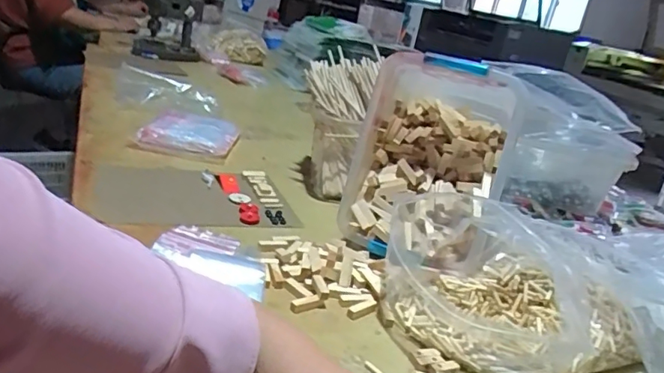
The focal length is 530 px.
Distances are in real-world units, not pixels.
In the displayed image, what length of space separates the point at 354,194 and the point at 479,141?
19.2 cm

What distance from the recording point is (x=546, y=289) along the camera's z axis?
2.149 ft

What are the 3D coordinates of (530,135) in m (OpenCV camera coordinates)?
(0.398, -0.103, 1.056)

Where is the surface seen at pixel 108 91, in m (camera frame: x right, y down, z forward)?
(-0.551, -0.235, 1.301)

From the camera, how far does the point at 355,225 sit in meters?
0.717

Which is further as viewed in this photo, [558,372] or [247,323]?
[558,372]

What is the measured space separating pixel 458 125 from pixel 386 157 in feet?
0.446

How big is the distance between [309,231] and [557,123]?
56.5cm

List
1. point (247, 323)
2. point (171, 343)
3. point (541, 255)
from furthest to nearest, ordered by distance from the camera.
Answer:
1. point (541, 255)
2. point (247, 323)
3. point (171, 343)

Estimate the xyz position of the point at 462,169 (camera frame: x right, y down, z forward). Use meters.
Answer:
(0.176, -0.023, 0.711)

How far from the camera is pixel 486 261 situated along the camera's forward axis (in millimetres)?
683

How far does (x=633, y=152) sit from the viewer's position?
89.9cm

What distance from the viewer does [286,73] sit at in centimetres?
176.8

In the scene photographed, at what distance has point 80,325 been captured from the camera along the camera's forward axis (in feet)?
0.720

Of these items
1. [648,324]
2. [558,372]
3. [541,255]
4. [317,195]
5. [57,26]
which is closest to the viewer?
[558,372]

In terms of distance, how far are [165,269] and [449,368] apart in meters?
0.360

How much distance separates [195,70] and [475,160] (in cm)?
120.2

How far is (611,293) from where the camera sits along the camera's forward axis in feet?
2.041

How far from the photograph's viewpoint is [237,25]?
6.544ft

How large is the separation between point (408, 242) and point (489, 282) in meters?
0.113

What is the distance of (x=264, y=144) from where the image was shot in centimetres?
107.8

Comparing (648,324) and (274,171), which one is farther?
(274,171)

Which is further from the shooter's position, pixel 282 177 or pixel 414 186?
pixel 282 177
